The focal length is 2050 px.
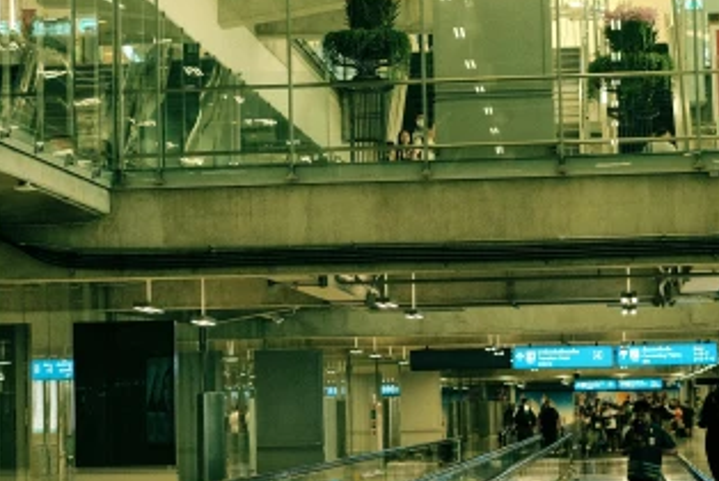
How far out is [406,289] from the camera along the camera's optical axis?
129 feet

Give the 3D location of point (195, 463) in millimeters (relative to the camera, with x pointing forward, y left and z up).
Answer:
(34756, 2764, -3760)

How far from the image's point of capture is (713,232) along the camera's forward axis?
2463 centimetres

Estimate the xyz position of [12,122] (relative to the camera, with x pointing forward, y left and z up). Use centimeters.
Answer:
(2087, 355, 120)

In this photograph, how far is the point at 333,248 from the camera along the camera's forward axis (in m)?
25.3

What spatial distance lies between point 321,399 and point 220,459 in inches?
823

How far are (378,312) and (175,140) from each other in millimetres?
22711

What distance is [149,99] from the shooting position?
82.7 ft

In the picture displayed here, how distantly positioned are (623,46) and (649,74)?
60cm

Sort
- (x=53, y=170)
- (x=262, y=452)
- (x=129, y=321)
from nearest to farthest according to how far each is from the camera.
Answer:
1. (x=53, y=170)
2. (x=129, y=321)
3. (x=262, y=452)

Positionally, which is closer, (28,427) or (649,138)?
(649,138)

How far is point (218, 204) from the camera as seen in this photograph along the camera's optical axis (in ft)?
83.1

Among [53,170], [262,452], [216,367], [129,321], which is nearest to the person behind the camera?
[53,170]

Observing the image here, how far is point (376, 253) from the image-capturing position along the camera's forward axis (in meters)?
25.4

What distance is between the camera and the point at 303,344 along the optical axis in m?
54.7

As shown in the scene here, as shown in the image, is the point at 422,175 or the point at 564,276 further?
the point at 564,276

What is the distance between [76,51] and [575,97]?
243 inches

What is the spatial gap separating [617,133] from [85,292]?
400 inches

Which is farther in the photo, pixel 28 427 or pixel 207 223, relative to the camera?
pixel 28 427

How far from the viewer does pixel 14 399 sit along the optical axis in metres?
29.4

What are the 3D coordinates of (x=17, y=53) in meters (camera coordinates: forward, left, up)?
(20.97, 3.52, 1.92)

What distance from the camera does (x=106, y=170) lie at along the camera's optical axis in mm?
25279

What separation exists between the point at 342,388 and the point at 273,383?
351 inches
